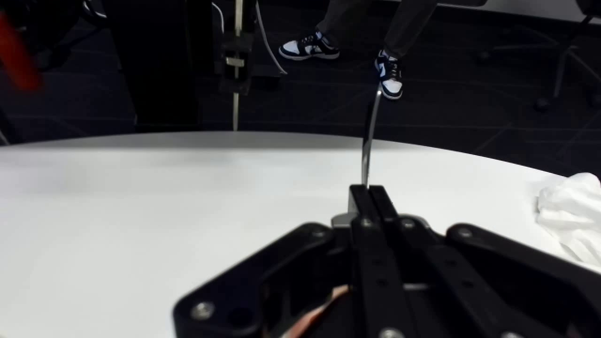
Input: Roughly how far is the spot at (x=2, y=52) from the spot at (x=8, y=310) in the actual scene?
Output: approx. 227 millimetres
Input: Quick one: the spot at (x=8, y=310) or the spot at (x=2, y=52), which is farther out from the camera?
Output: the spot at (x=2, y=52)
Input: What depth would a depth sensor at the camera report for the spot at (x=165, y=180)?
Output: approx. 284 millimetres
Input: Could you work out the distance between the spot at (x=80, y=111) and the spot at (x=543, y=194)?
Output: approx. 1328 millimetres
